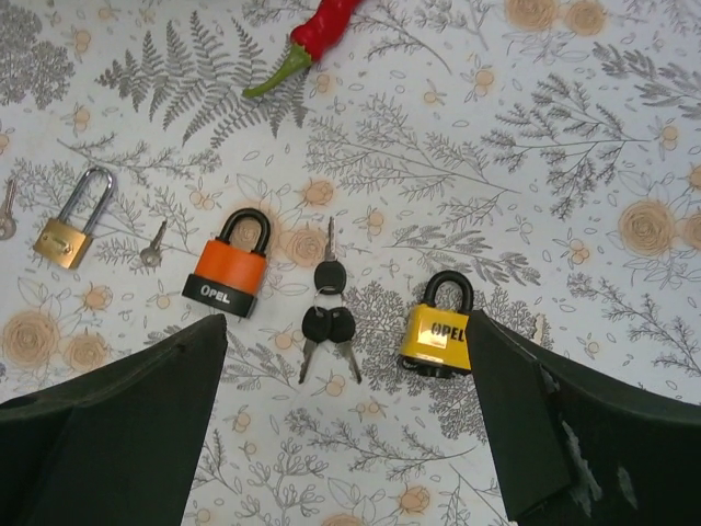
Which way, and how far, should the hand shift sideways to be centered on the large brass padlock located at (x=434, y=350)? No need to be exact. Tell me briefly.
=> Roughly 5 centimetres to the right.
Which do the jaws come closer to, the small brass padlock located at (x=61, y=243) or the small silver key located at (x=151, y=256)? Tell me briefly.
=> Closer one's the small silver key.
How far must you still advance to be level with the large brass padlock located at (x=434, y=350)? No need to be exact. Tell me briefly.
=> That'd be 5 centimetres.
